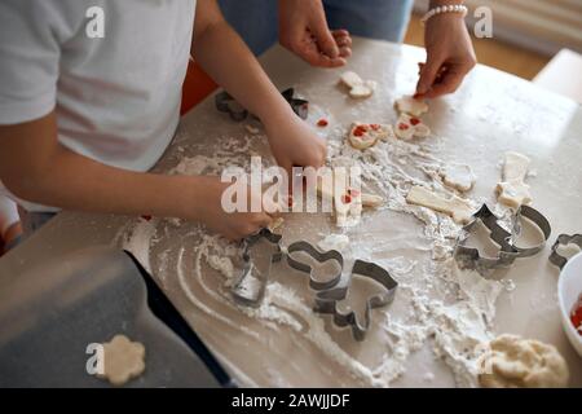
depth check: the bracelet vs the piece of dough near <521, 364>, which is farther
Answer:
The bracelet.
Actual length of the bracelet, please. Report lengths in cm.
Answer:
6.1 centimeters.
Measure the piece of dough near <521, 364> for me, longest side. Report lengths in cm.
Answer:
8.3 centimeters.
